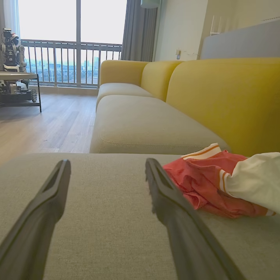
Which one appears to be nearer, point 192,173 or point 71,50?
point 192,173

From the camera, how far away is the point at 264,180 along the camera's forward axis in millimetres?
316

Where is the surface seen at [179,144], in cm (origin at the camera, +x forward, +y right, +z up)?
(75.9, 14.5, -1.9)

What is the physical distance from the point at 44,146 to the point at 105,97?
63.3 centimetres

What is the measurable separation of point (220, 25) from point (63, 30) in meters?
2.96

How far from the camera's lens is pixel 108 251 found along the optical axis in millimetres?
240

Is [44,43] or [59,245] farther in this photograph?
[44,43]

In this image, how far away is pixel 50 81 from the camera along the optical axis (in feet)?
12.35

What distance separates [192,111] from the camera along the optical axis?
49.75 inches

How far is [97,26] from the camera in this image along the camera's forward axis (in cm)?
361.4

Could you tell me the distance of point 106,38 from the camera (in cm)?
370.6

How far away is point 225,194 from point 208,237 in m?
0.28

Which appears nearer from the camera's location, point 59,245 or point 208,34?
point 59,245

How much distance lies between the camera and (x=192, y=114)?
1.26 m

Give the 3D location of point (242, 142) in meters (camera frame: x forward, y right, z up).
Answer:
(0.824, 0.399, -0.010)

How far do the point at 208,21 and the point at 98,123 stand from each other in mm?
1543

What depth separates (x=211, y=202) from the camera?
324 mm
